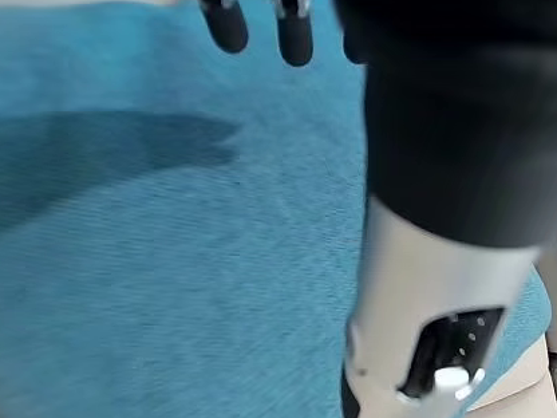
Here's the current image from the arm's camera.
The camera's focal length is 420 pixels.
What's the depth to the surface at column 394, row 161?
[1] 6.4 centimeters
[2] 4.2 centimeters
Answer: 1
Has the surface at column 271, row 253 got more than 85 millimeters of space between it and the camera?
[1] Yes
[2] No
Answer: 1
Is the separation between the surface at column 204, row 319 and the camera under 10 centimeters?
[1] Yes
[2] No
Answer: 2
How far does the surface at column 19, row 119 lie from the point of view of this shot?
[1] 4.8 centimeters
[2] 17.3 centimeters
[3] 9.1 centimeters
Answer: 2
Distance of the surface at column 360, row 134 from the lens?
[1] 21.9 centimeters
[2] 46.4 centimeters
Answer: 1
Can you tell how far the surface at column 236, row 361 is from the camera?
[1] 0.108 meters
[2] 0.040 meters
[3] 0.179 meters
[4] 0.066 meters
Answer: 3
